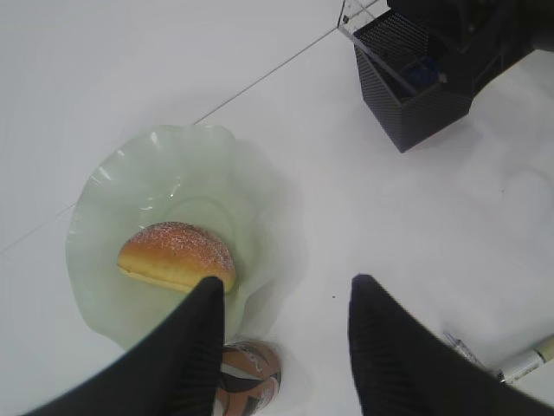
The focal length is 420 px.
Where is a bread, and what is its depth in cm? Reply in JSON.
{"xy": [171, 255], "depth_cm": 37.5}
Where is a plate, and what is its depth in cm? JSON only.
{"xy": [193, 175], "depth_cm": 44.6}
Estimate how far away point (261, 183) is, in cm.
39.9
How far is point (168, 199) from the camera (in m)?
0.455
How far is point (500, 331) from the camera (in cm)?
34.8
